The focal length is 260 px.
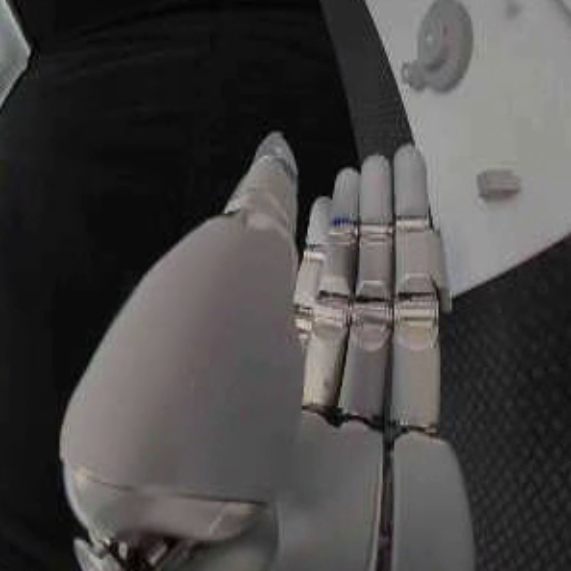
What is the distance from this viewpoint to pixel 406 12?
0.20 meters

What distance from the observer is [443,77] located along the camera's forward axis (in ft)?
0.55

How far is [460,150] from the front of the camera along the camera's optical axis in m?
0.17

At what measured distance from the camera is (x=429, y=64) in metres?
0.17

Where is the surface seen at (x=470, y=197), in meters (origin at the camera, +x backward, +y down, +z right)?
(-0.168, -0.048, 0.140)

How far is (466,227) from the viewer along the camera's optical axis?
17.6 cm

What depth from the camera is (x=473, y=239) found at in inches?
6.66

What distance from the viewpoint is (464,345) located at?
0.19 metres

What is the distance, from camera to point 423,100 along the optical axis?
206 millimetres

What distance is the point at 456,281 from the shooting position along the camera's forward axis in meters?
0.19
